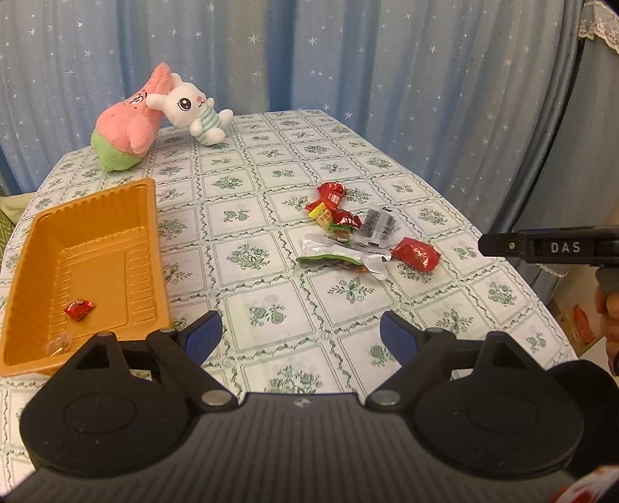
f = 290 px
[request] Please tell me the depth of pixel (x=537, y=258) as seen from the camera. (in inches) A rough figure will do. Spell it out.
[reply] six inches
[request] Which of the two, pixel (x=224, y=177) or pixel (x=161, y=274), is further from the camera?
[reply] pixel (x=224, y=177)
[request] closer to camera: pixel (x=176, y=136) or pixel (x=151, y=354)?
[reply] pixel (x=151, y=354)
